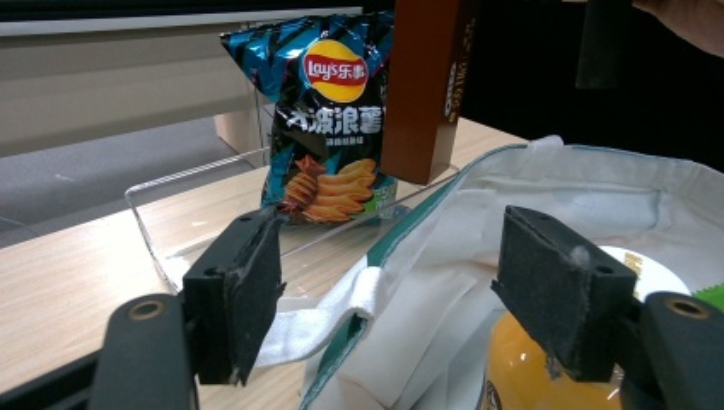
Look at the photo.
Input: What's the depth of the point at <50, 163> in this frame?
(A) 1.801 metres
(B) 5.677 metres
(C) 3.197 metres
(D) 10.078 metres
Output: (A)
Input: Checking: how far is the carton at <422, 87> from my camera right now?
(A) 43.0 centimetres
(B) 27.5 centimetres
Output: (B)
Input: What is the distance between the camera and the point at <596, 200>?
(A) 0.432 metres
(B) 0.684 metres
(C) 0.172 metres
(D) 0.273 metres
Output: (D)
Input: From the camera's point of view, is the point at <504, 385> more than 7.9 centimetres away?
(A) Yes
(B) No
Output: (A)
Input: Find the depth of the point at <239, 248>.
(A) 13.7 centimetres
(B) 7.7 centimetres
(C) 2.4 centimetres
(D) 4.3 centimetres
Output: (B)
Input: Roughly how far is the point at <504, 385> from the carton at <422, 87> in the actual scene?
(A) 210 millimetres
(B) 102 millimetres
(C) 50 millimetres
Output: (A)
